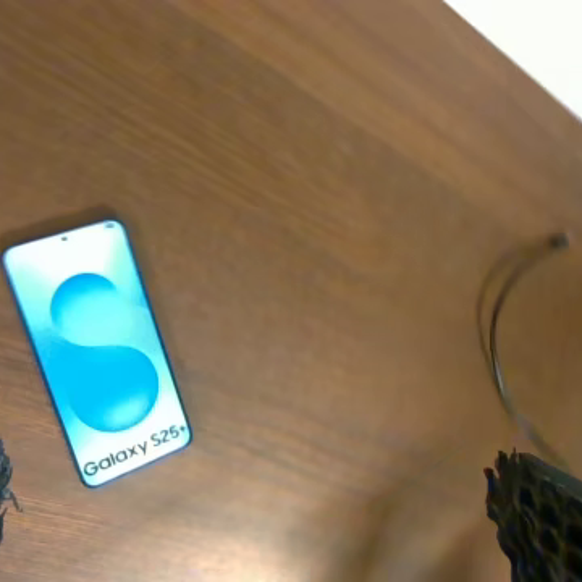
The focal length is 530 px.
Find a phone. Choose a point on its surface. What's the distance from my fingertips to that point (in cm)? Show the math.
Where the fingertips would meet: pixel (255, 478), depth ≈ 9.5 cm
Phone: pixel (73, 274), depth ≈ 32.2 cm
Forward = object depth − fingertip depth = 32.2 − 9.5 = 22.7 cm
Right of the fingertips ≈ -11.4 cm
Down from the fingertips ≈ -4.5 cm
Distance = √(forward² + right² + down²) = √(22.7² + (-11.4)² + (-4.5)²) = 25.8 cm
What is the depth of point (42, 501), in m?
0.32
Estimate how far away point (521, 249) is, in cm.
50.5
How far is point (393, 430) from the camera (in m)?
0.44
